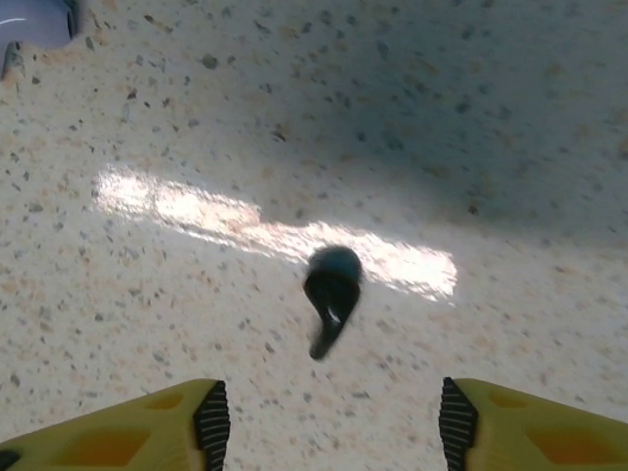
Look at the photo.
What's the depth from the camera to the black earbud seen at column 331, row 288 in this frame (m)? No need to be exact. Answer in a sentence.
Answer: The z-distance from the camera to the black earbud seen at column 331, row 288 is 0.13 m.
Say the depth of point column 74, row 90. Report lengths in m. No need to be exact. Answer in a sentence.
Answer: The camera sees point column 74, row 90 at a depth of 0.12 m.
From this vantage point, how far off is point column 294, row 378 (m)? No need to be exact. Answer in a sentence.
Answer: The camera sees point column 294, row 378 at a depth of 0.15 m.
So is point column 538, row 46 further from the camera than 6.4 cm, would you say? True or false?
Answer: True.
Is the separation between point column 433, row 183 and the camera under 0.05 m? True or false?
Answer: False.
